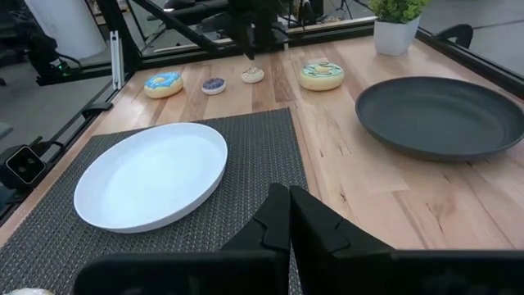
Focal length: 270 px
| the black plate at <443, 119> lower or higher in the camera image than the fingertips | higher |
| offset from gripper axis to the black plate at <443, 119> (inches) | 9.4 to the right, then 1.4 down |
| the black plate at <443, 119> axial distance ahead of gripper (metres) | 0.264 |
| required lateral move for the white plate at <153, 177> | left |
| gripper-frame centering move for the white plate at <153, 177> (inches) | 6.2 to the left, then 4.1 down |
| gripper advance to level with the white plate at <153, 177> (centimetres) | 22.4 |
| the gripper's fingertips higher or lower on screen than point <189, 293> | higher |
